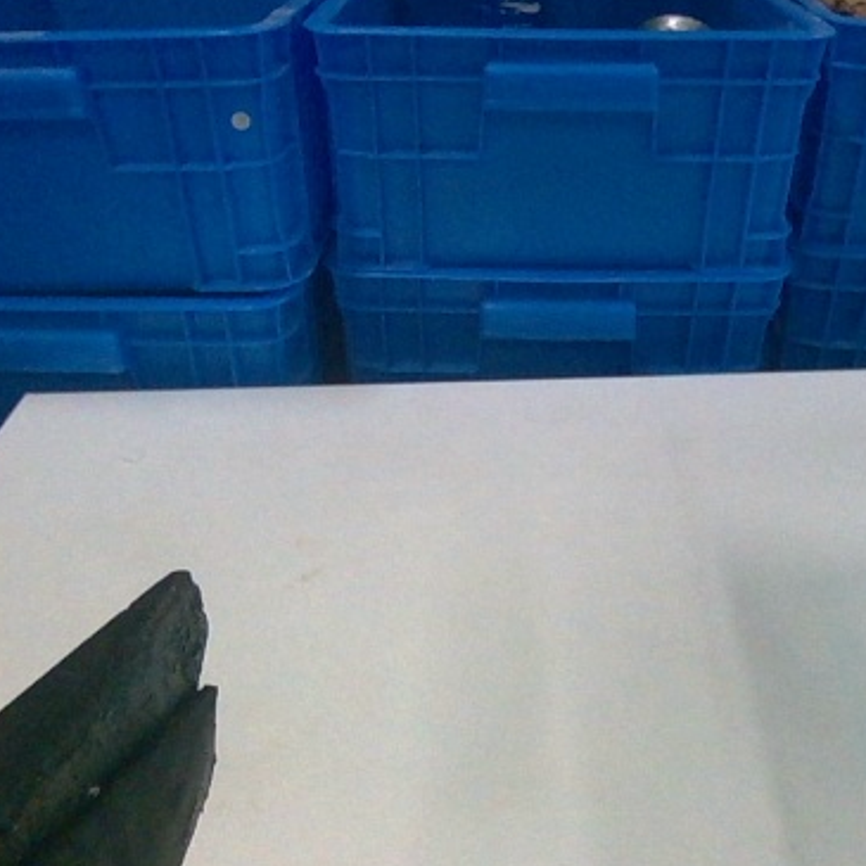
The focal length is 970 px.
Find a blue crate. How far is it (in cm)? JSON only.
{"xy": [584, 141], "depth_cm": 59.6}
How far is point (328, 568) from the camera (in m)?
0.47
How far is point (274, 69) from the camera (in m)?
0.55
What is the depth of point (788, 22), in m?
0.63
